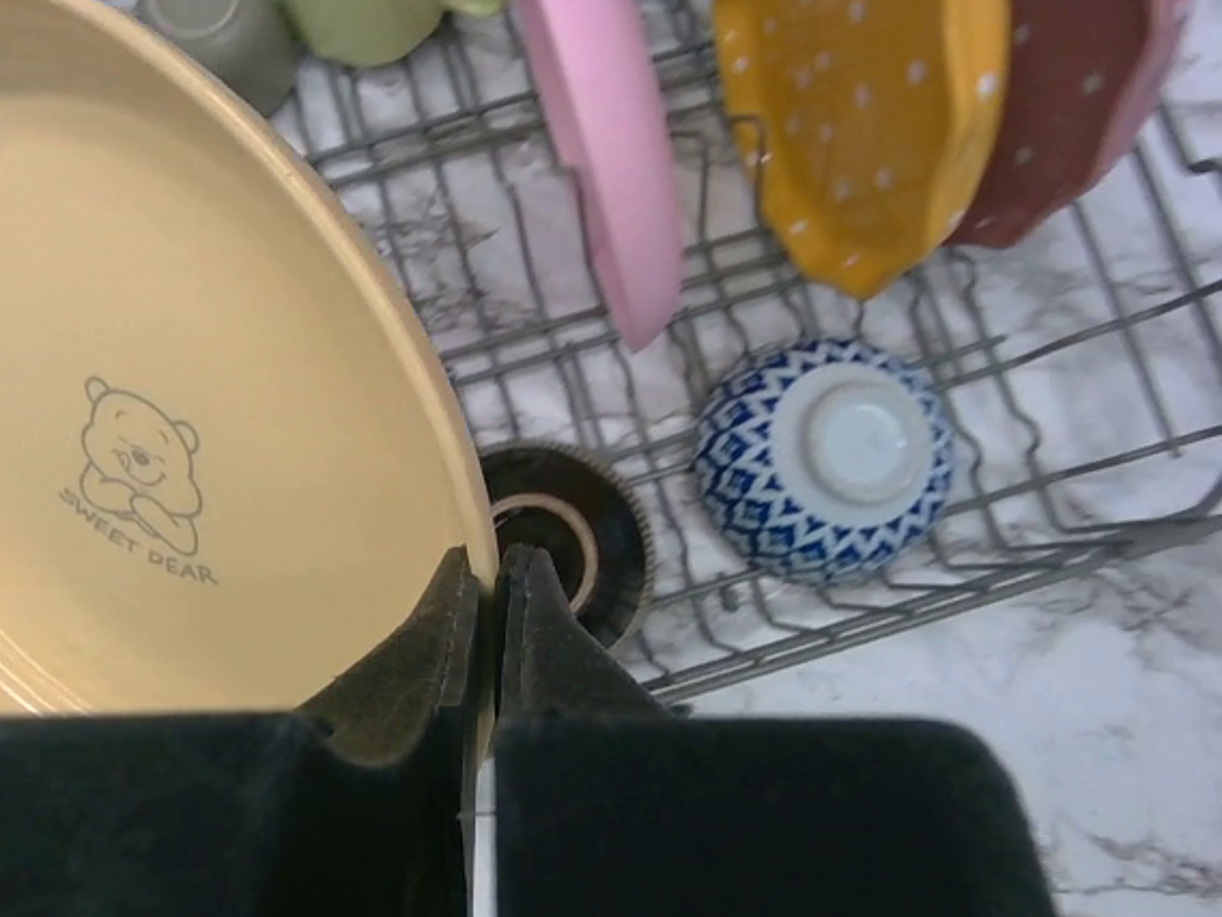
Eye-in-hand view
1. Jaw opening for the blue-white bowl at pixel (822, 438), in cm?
About 10.8cm.
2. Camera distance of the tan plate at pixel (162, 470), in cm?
About 17.9cm.
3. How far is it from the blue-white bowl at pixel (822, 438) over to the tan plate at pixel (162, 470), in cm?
About 25.3cm.
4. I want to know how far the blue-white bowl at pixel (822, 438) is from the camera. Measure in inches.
About 13.4in.
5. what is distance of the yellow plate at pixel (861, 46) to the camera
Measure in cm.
About 30.9cm.
